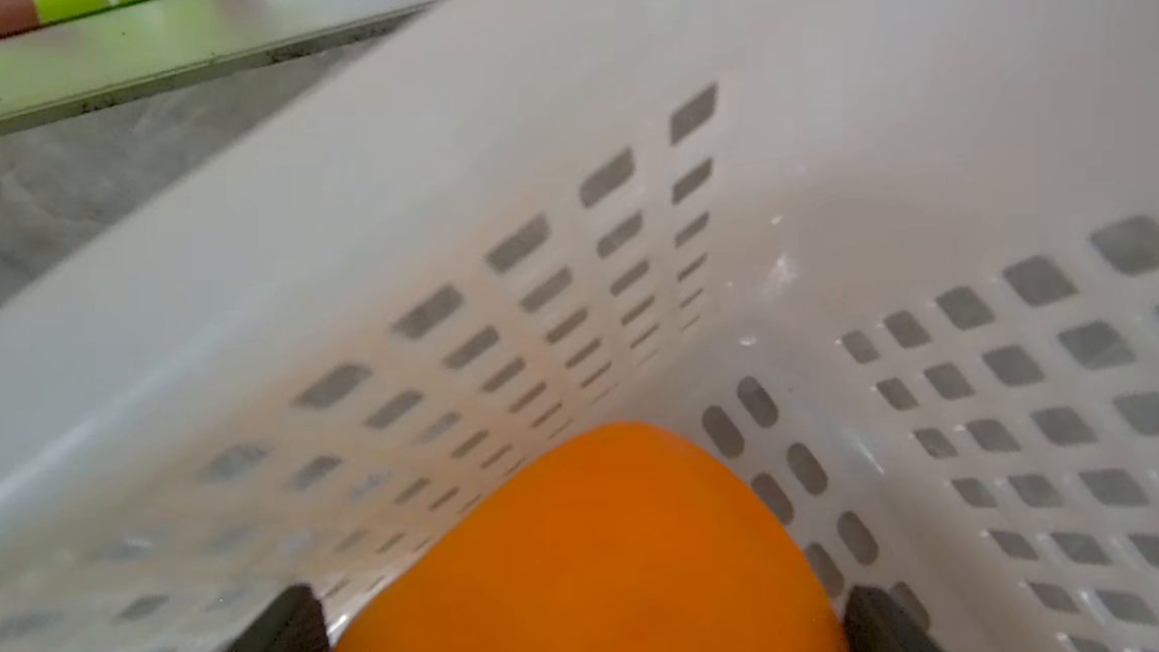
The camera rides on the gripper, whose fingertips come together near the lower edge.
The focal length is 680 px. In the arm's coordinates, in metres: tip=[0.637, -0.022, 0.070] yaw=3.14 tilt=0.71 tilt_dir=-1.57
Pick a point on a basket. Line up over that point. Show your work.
Basket: pixel (984, 151)
Spot straight below the gripper: (582, 627)
Error right in the image ~ 0.049 m
Error up in the image ~ 0.056 m
Image right, in the arm's axes = (cos(yaw), sin(yaw)) = (cos(3.14), sin(3.14)) = (-1.000, 0.002)
Image up, in the arm's axes = (-sin(yaw), cos(yaw)) = (-0.002, -1.000)
Move = error right * image right + error up * image up = 0.049 * (-1.000, 0.002) + 0.056 * (-0.002, -1.000) = (-0.049, -0.056) m
Target = tip + move = (0.637, -0.022) + (-0.049, -0.056) = (0.588, -0.078) m
Distance to move = sqrt((-0.049)**2 + (-0.056)**2) = 0.074 m
Already lined up (within 0.02 m)? 0.074 >= 0.02, so no
